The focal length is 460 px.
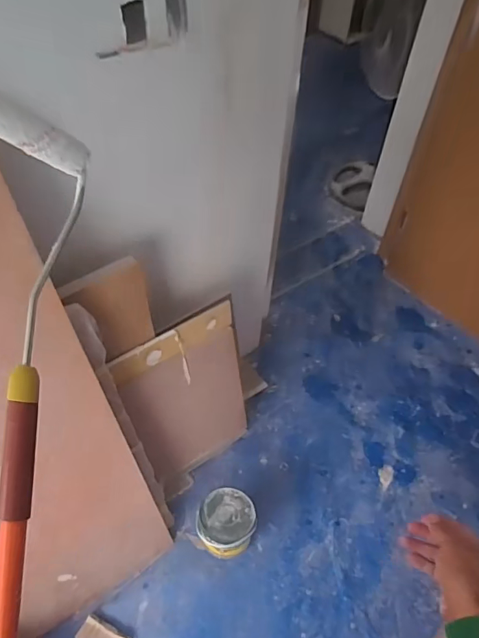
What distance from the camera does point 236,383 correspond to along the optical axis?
149.0cm

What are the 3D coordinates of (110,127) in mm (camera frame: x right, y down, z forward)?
(-270, -370, 1030)

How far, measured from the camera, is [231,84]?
1210mm

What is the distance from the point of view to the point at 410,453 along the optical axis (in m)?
1.612

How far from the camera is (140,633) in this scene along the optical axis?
45.43 inches

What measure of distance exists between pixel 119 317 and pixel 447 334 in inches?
54.83

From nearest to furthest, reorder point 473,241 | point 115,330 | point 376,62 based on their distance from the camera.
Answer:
1. point 115,330
2. point 473,241
3. point 376,62

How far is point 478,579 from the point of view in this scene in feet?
1.512

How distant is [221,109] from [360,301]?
109.8 cm

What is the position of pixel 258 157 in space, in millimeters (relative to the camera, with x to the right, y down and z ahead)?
(41, -403, 1365)

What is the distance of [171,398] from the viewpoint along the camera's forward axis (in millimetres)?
1357

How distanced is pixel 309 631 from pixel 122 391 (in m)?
0.885

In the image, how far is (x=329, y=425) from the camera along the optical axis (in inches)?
66.61

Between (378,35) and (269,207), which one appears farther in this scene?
(378,35)

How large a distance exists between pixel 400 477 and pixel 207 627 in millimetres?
809

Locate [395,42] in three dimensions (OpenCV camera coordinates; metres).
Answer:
(0.603, -1.052, 2.227)

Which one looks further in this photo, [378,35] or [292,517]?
[378,35]

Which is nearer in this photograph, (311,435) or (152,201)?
(152,201)

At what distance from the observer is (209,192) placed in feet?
4.296

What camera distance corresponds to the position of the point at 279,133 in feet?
4.483

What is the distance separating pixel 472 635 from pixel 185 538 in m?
1.089

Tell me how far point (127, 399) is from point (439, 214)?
141.4cm

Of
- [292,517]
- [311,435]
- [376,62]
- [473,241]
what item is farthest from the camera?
[376,62]
